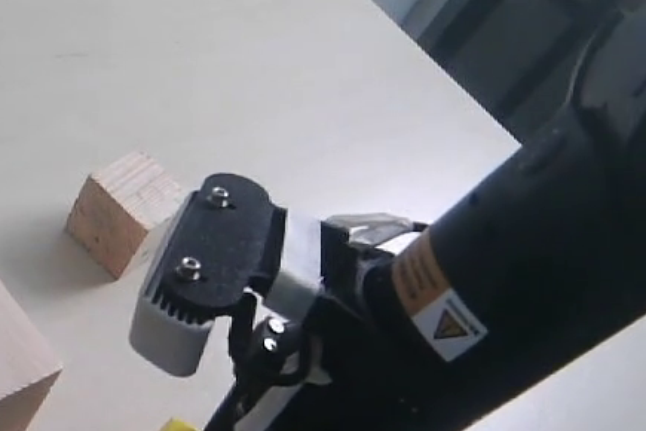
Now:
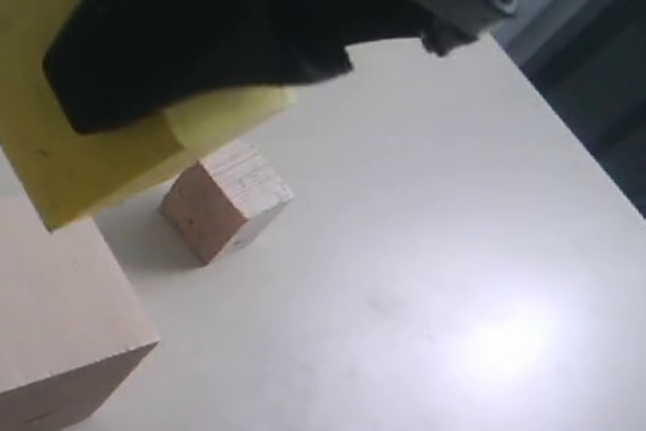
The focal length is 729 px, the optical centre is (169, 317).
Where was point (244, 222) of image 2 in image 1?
[146, 233]
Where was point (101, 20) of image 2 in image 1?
moved
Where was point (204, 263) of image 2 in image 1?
[115, 278]
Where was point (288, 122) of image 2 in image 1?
[188, 126]
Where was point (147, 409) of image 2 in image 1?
out of view
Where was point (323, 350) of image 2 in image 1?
hidden
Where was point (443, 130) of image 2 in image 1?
[342, 112]
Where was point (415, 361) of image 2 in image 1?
hidden
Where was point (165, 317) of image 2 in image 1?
[81, 338]
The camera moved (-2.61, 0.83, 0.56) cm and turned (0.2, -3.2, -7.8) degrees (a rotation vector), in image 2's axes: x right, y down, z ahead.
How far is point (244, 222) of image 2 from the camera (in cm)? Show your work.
In image 1: (146, 233)
Lens distortion: small
Corrected for the turn = (146, 233) rotated by (-0.2, 3.2, 7.8) degrees = (198, 236)
Parallax in x = 198 - 244 = -46 px
Pixels from centre = 198 - 169 = 29 px
Depth = (focal length × move right - pixels from centre × move ahead) / parallax = (729 × (-2.61) - 29 × 0.56) / (-46) = (-1902.69 - 16.24) / (-46) = -1918.93 / (-46) = 41.7 cm
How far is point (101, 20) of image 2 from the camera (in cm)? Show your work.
In image 1: it moved, so can't triangulate
Estimated depth ≈ 14.8 cm
